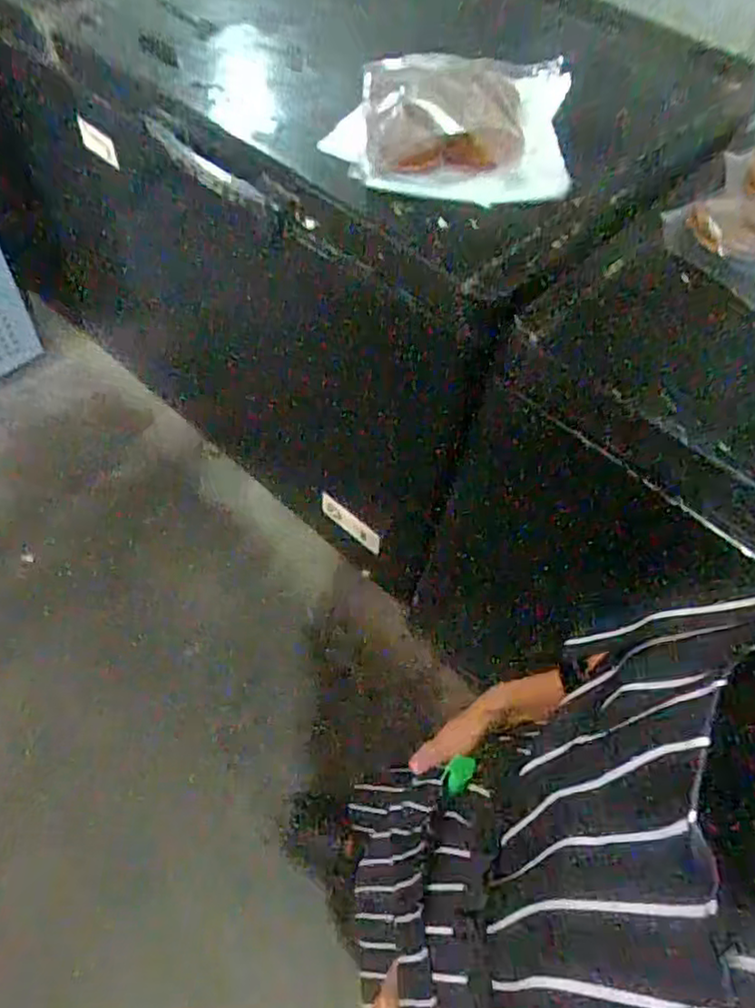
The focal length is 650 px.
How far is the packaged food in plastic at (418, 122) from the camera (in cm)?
90.4
